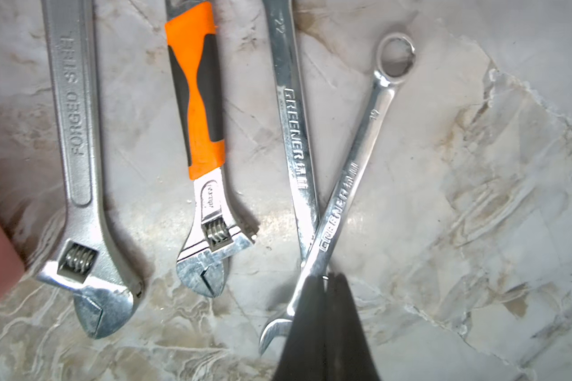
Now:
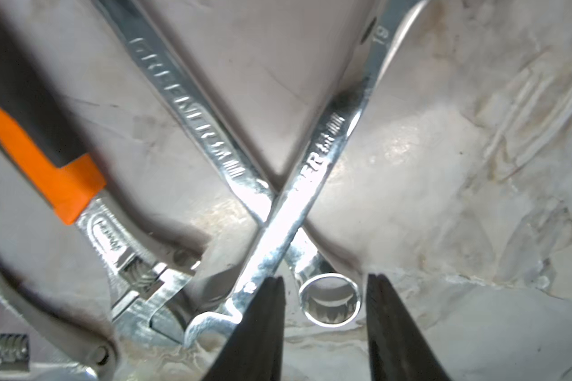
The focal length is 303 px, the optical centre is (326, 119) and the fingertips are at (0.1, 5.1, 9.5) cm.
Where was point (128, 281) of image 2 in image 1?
[204, 233]
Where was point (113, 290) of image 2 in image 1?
[188, 237]
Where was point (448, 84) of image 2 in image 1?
[443, 177]
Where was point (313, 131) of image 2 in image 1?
[341, 171]
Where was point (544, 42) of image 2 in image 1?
[497, 173]
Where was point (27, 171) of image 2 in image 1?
[189, 136]
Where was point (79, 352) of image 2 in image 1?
[126, 280]
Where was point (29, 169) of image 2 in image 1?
[192, 135]
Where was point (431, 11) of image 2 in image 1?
[446, 134]
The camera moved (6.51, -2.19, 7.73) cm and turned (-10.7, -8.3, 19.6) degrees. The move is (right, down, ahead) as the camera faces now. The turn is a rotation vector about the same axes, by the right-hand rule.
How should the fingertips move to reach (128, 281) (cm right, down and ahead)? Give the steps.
Match in image 1: (204, 233)
Lens distortion: small
Without the rotation = (204, 233) rotated by (10.7, 8.3, -19.6) degrees = (289, 193)
Parallax in x = 289 - 128 = 161 px
Pixels from centre = 289 - 326 = -37 px
Depth = (focal length * move right - pixels from centre * move ahead) / parallax = (303 * 6.51 - (-37) * 7.73) / 161 = (1972.53 - (-286.01)) / 161 = 2258.54 / 161 = 14.0 cm
Right of the camera ≈ -9.2 cm
Down from the camera ≈ 7.0 cm
Offset = (right, down, depth) - fingertips = (-9.2, 7.0, 14.0) - (0.1, 5.1, 9.5) = (-9.3, 1.9, 4.5) cm
Between the fingers? no
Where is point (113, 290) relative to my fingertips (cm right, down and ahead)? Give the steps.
Match in image 1: (188, 237)
Lens distortion: small
Without the rotation = (188, 237) rotated by (10.7, 8.3, -19.6) degrees = (277, 201)
Parallax in x = 277 - 113 = 164 px
Pixels from centre = 277 - 326 = -49 px
Depth = (focal length * move right - pixels from centre * move ahead) / parallax = (303 * 6.51 - (-49) * 7.73) / 164 = (1972.53 - (-378.77)) / 164 = 2351.3 / 164 = 14.3 cm
Right of the camera ≈ -10.1 cm
Down from the camera ≈ 7.6 cm
Offset = (right, down, depth) - fingertips = (-10.1, 7.6, 14.3) - (0.1, 5.1, 9.5) = (-10.2, 2.5, 4.8) cm
Between the fingers? no
